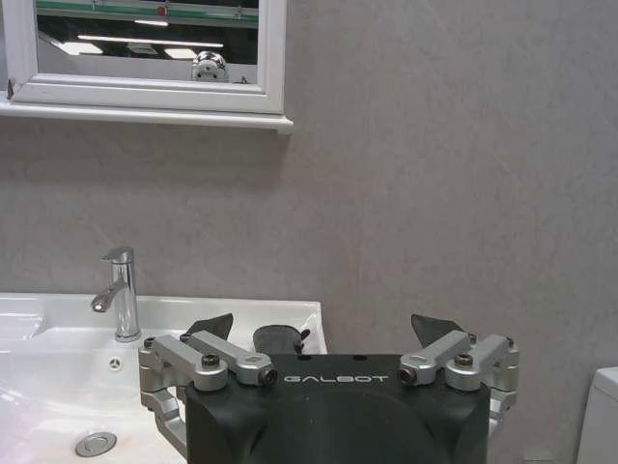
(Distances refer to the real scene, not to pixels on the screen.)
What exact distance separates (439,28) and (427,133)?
0.716 feet

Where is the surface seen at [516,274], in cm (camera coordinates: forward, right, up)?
(88.3, 50.2, -9.2)

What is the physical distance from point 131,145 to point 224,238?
0.276 metres

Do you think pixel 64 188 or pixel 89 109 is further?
pixel 64 188

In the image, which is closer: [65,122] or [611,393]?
[65,122]

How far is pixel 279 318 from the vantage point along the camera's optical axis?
826mm

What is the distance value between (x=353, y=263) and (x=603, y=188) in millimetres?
602

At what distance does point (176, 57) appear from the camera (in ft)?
2.325

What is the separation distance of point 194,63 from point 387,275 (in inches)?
23.70

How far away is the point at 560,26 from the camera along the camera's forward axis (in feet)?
2.618

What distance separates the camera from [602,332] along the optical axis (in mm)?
915

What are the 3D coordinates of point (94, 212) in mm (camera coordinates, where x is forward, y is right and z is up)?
(811, -454, 50)

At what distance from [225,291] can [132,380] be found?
0.832 feet

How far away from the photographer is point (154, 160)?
0.801 m

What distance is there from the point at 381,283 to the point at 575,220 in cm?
47.7

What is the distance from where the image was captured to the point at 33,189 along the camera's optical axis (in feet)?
2.613

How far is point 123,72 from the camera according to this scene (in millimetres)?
708

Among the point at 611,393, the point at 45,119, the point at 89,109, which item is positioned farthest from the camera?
the point at 611,393

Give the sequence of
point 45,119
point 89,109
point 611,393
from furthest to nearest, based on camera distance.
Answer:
point 611,393
point 45,119
point 89,109

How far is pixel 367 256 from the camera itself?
0.862m

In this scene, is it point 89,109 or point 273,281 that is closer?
point 89,109

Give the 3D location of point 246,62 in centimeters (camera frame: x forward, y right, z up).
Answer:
(70.5, -10.7, 32.5)

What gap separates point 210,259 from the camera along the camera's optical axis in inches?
33.14
